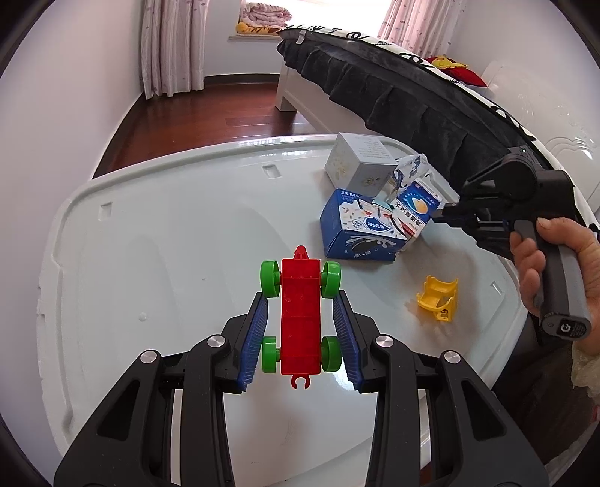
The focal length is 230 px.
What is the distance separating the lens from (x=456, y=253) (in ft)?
0.889

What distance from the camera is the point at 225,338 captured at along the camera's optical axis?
0.250 ft

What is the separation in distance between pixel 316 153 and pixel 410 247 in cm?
19.6

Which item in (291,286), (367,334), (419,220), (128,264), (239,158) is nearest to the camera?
(367,334)

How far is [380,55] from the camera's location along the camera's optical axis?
1.473 feet

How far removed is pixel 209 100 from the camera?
1203mm

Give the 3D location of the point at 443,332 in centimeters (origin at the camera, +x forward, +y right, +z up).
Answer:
(19.5, 14.6, -9.2)

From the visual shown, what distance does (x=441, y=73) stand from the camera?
13.58 inches

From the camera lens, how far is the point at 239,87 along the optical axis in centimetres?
142.4

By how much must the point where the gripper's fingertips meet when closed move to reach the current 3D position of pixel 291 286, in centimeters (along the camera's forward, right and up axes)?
(-2.1, -0.5, 1.4)

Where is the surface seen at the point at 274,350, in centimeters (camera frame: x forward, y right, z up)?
(9.7, -1.3, -4.8)

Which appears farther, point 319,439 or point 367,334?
point 319,439

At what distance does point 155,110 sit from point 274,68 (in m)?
0.997

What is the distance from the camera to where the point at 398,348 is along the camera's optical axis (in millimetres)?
68

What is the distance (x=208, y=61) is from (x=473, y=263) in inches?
75.03

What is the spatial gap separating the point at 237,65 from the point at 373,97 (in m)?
1.439

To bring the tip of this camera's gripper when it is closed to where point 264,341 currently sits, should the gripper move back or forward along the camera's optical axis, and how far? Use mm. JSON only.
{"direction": "back", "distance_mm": 30}

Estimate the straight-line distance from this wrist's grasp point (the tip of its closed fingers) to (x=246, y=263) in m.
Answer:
0.094

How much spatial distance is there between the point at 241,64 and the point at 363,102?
4.564 feet

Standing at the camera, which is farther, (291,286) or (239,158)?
(239,158)

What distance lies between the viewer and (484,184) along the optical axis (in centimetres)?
17.5

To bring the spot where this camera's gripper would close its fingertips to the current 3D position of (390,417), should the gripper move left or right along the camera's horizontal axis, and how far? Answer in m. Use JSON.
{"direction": "right", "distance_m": 0.022}

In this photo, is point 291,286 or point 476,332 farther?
point 476,332

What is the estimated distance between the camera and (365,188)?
27.7 centimetres

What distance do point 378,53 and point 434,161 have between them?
362 mm

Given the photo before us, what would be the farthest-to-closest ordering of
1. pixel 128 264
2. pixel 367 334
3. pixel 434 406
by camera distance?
pixel 128 264, pixel 367 334, pixel 434 406

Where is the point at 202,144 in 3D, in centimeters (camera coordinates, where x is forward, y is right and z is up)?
(89.2, -44.9, 44.5)
